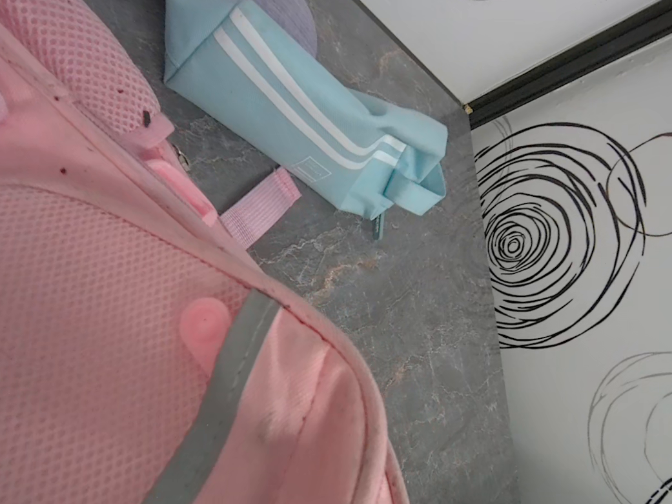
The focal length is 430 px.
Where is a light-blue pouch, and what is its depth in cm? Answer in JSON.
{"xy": [299, 118], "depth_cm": 26.5}
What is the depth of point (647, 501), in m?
0.53
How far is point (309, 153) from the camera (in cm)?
29.4
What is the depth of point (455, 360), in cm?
49.5
